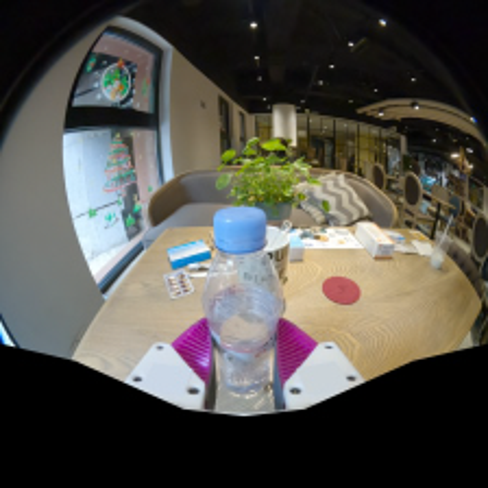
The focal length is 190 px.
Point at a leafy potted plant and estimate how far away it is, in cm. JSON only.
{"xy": [266, 175], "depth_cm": 50.0}
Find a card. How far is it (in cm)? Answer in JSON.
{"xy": [177, 284], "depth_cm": 39.3}
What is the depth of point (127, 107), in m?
0.91
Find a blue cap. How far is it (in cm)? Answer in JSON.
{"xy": [240, 227], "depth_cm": 8.9}
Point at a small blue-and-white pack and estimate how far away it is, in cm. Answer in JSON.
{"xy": [190, 258], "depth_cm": 45.3}
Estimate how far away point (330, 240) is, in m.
0.55
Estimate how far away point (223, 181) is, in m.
0.47
